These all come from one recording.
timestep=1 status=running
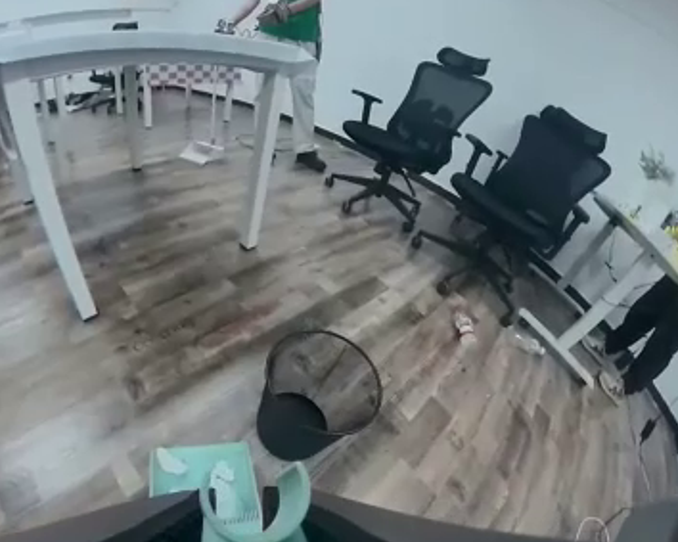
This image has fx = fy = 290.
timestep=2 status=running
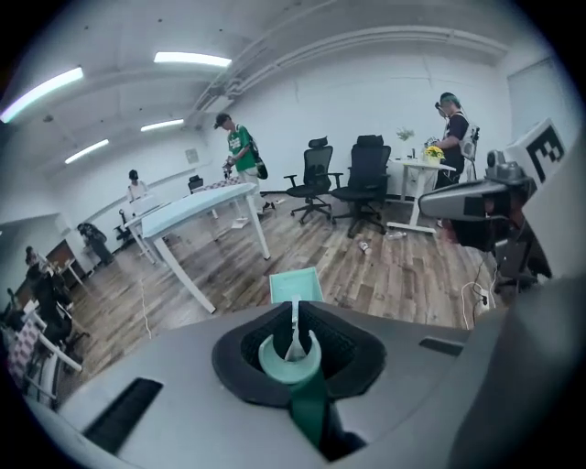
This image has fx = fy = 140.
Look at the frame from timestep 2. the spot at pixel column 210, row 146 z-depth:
4.26 m
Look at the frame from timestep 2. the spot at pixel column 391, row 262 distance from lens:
1.04 m
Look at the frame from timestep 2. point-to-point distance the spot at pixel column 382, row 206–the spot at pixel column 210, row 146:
5.90 m
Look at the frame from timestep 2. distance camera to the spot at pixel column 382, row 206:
2.00 m
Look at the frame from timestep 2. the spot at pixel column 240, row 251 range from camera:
1.59 m
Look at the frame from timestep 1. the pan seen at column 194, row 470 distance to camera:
0.48 m
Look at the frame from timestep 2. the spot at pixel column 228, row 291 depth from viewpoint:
1.08 m
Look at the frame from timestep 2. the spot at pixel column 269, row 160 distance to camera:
3.38 m
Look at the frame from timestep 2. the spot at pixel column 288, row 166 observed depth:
3.17 m
